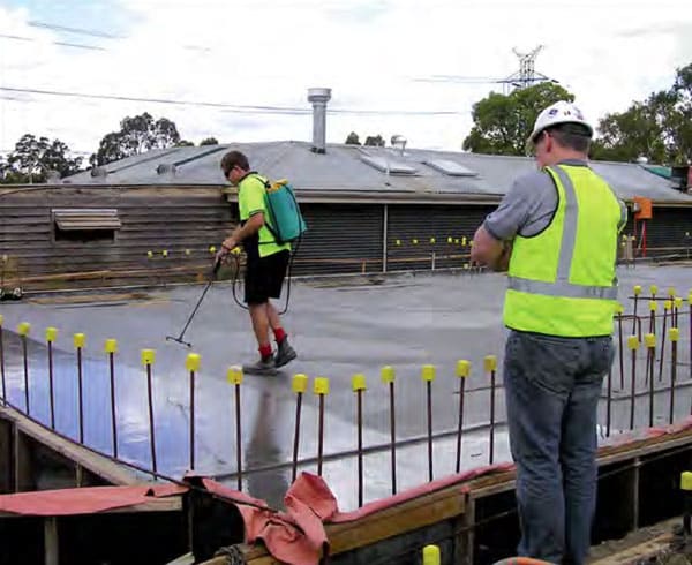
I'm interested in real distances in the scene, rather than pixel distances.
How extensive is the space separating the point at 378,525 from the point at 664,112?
4904cm

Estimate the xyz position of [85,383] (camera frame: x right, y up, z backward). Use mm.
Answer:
(-1810, -702, -5930)

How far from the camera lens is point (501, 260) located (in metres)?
3.14

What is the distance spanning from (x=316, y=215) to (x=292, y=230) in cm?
1157

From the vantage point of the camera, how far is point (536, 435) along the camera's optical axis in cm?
308

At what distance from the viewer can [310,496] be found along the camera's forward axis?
11.0 ft

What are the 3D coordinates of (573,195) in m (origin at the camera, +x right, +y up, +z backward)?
(0.81, 0.31, -3.01)

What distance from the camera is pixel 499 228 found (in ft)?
9.85

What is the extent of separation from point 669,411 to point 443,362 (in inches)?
78.6

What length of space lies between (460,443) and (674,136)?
47.2 m

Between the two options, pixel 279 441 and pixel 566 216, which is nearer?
pixel 566 216

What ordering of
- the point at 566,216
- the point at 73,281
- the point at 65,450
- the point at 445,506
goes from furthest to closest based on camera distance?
the point at 73,281
the point at 65,450
the point at 445,506
the point at 566,216

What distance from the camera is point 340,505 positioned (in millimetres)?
3738

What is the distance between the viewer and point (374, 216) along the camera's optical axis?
18328 mm

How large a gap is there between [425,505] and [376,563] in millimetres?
313

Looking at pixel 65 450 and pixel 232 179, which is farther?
pixel 232 179

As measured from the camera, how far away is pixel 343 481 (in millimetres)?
4062

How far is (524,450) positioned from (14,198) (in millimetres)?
12449

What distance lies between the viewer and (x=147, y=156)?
24.3 meters

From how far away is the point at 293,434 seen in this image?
15.7 feet

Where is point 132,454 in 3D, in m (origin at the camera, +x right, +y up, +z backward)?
(-1.11, -0.90, -4.43)

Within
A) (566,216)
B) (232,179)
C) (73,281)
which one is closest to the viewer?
(566,216)

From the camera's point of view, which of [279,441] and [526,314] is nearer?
[526,314]
